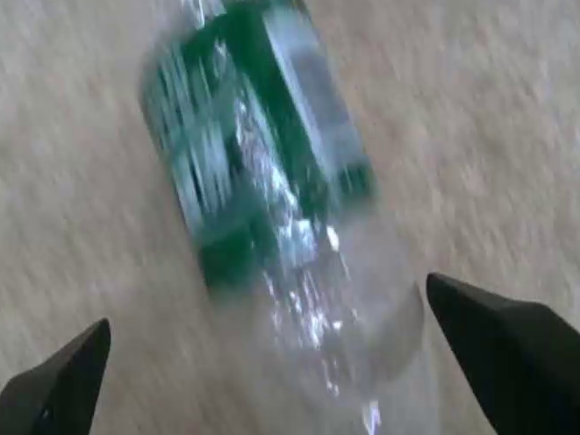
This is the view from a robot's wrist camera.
In this image, is pixel (x=353, y=23) over 40 centimetres away from the camera?
A) Yes
B) No
-> B) No
In this image, is the bottle at (x=259, y=194) over 17 centimetres away from the camera?
A) Yes
B) No
-> B) No
In this image, is pixel (x=278, y=129) over 16 centimetres away from the camera?
A) No
B) Yes
-> A) No
In this image, is pixel (x=318, y=0) over 10 centimetres away from the camera?
A) No
B) Yes
-> B) Yes
